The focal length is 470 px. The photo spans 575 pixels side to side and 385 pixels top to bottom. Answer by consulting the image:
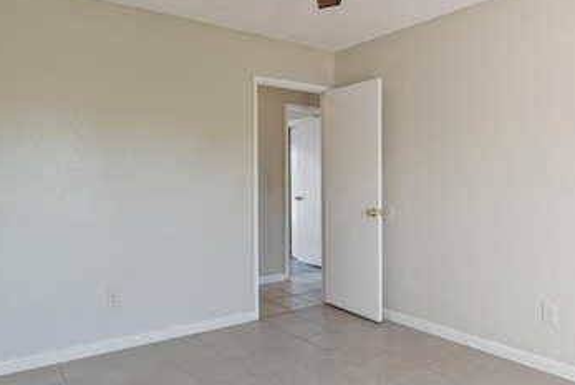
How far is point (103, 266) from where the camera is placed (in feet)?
11.1

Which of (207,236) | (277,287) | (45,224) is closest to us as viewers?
(45,224)

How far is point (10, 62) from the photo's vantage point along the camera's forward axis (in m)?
3.06

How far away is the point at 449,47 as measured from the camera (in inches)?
131

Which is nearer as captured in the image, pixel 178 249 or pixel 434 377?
pixel 434 377

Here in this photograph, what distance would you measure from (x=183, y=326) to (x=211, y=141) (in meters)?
1.44

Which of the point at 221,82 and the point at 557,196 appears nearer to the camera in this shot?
the point at 557,196

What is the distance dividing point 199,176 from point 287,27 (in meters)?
1.39

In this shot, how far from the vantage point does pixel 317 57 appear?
437cm

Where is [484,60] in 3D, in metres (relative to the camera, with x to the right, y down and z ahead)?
(1.37, -0.91, 3.08)

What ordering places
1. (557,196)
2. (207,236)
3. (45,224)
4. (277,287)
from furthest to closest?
(277,287) → (207,236) → (45,224) → (557,196)

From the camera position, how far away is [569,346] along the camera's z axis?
2635 mm

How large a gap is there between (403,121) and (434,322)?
1.61 m

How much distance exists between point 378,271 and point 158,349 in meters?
1.76

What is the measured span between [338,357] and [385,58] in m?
2.43

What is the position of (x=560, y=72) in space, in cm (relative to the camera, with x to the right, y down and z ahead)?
(165, -73, 264)

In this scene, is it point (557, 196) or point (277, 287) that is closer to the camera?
point (557, 196)

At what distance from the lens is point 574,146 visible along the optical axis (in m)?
2.59

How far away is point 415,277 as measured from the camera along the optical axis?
12.0ft

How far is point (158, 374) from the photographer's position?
9.81 ft

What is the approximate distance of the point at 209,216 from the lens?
3.81 m

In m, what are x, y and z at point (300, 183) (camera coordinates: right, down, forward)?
(0.23, -0.14, 6.90)

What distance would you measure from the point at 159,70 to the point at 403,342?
2693 mm
